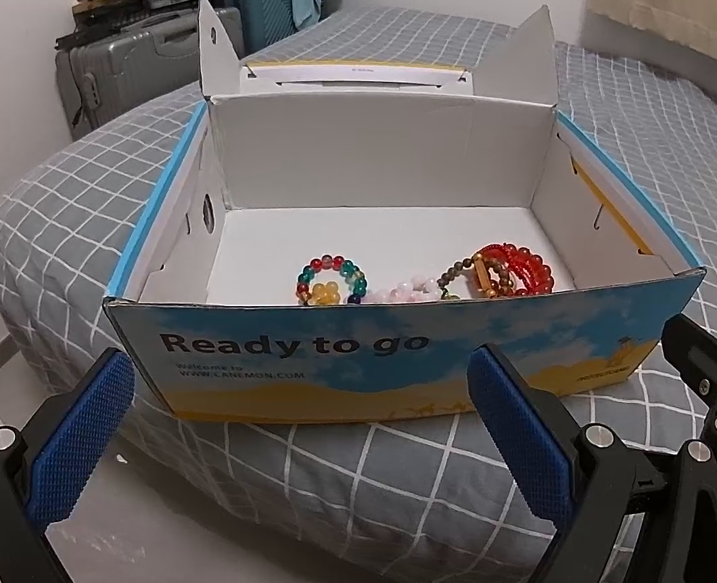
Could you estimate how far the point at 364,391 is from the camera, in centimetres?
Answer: 22.5 cm
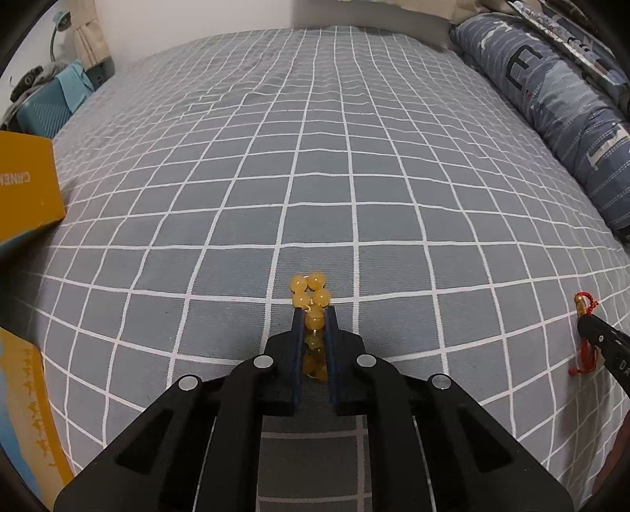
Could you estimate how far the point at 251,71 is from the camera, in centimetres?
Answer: 39.6 cm
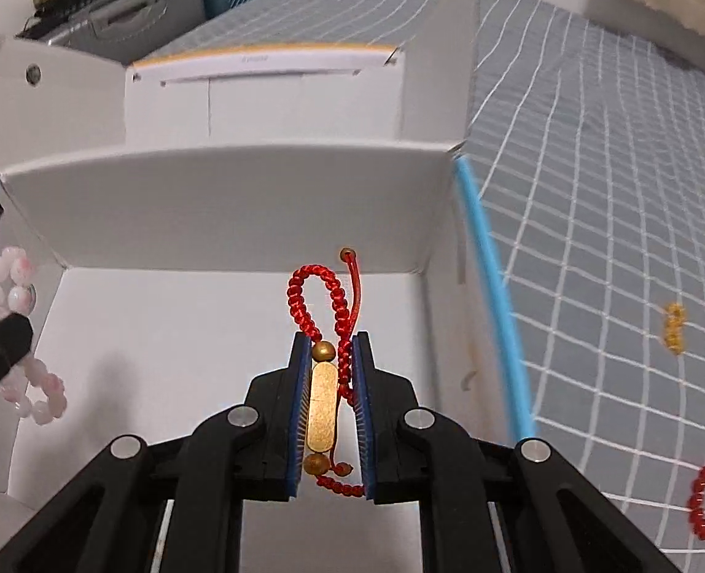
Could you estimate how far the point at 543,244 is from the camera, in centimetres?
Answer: 32.1 cm
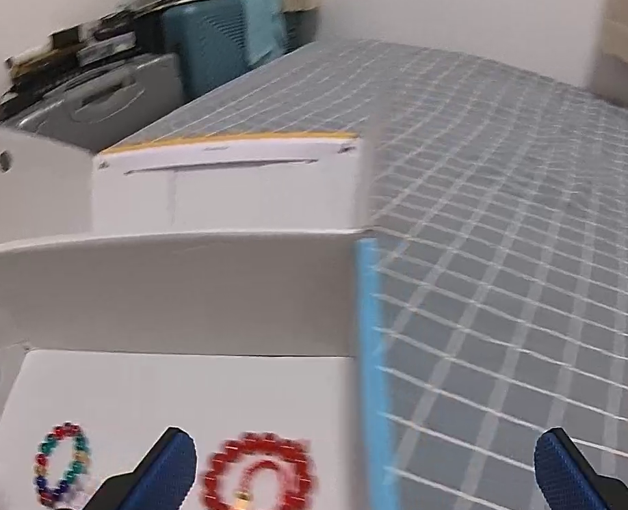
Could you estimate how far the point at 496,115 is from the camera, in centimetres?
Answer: 79.9 cm
